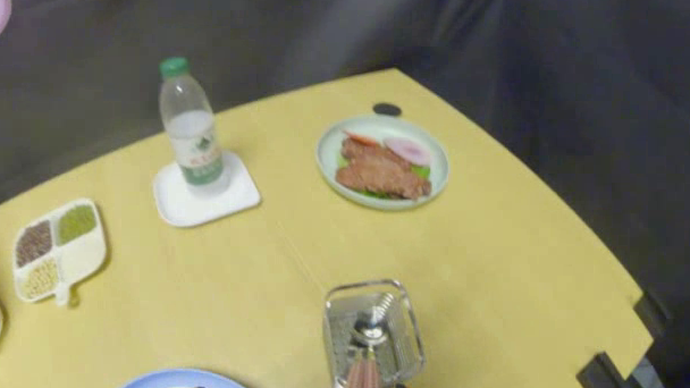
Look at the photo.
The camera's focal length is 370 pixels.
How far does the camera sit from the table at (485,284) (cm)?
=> Around 44.2 cm.
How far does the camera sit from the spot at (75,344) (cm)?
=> Around 31.9 cm.
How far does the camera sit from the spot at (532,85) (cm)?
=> Around 78.1 cm.
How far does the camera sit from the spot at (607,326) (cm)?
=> Around 38.6 cm.
